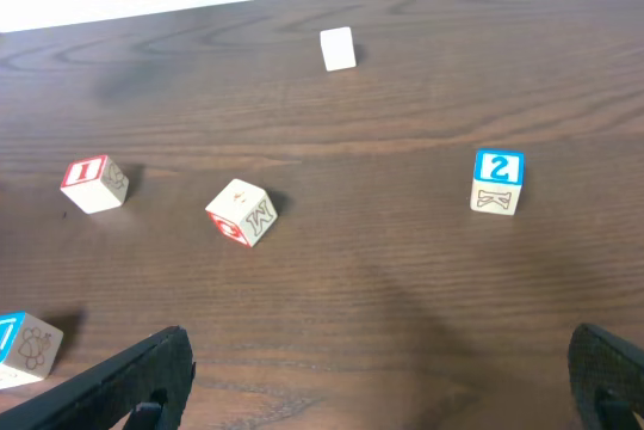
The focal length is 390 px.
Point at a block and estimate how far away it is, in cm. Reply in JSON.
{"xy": [96, 183], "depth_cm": 28.8}
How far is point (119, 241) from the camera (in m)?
0.287
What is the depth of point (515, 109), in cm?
32.8
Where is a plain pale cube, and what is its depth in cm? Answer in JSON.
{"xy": [336, 43], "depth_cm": 38.6}
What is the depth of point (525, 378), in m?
0.195
